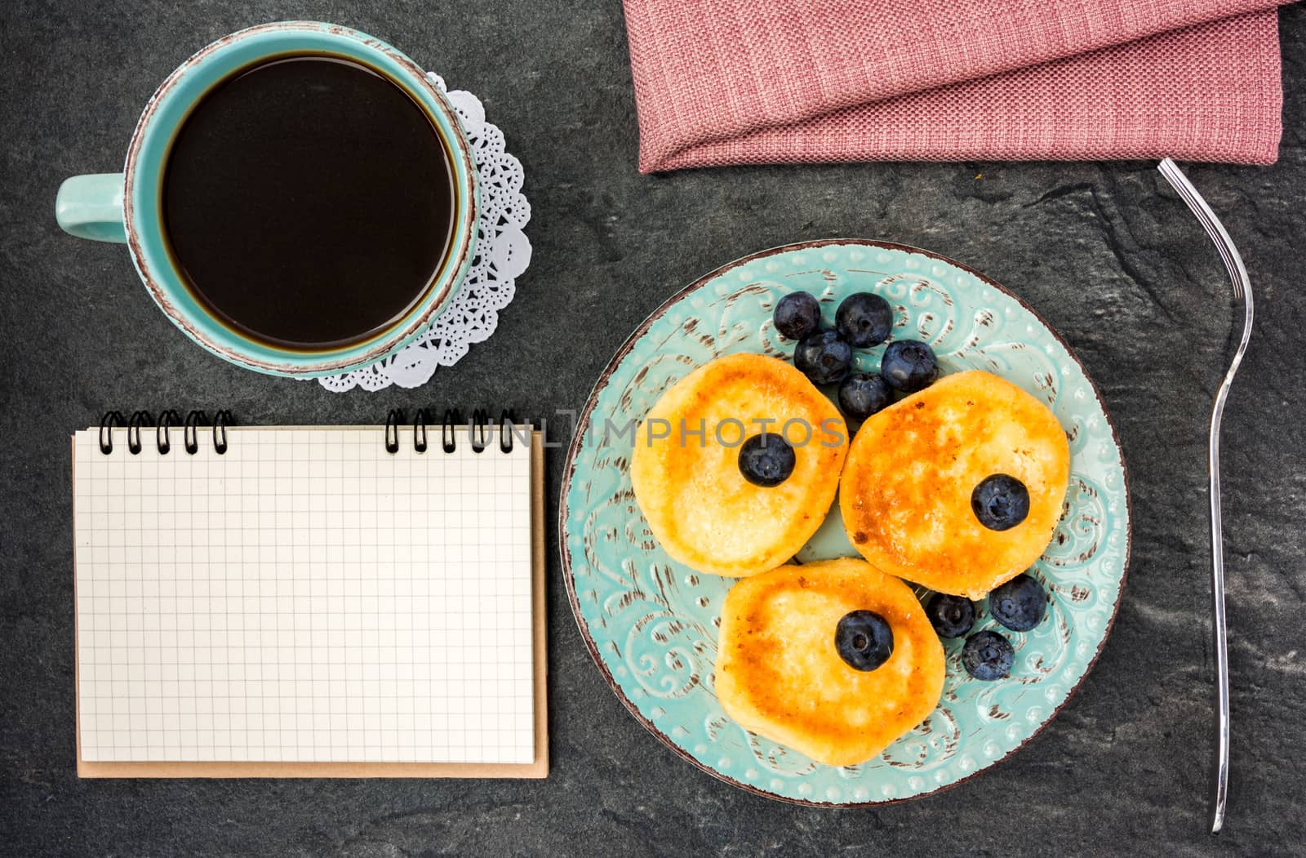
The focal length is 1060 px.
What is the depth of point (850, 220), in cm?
34.6
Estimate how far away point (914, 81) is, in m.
0.32
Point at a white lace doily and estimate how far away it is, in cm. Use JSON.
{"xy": [482, 272], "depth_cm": 33.7}
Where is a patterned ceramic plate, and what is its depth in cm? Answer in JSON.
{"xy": [685, 605], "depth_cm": 33.3}
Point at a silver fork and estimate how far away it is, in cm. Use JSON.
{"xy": [1214, 456], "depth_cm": 34.6}
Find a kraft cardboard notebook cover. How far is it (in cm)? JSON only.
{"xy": [308, 603], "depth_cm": 34.9}
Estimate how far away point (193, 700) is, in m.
0.35
